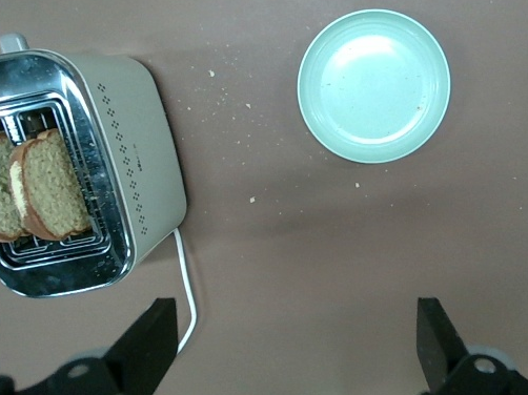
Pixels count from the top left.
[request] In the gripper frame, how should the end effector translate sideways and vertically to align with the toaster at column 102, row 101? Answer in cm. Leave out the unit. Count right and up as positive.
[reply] (-21.4, 9.2)
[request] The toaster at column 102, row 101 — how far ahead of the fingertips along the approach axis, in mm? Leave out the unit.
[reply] 253
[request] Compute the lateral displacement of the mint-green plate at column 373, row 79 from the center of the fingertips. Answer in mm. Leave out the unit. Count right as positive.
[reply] 76
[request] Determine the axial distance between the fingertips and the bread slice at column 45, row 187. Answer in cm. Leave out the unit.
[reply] 21.8
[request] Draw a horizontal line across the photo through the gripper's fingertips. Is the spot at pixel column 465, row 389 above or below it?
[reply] below
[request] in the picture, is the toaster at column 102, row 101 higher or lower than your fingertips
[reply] higher
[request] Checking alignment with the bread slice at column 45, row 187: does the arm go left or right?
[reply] left
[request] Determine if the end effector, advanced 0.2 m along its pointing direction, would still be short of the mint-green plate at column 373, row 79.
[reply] yes
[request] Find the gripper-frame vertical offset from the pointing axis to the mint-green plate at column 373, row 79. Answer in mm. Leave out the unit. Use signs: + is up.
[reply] 126
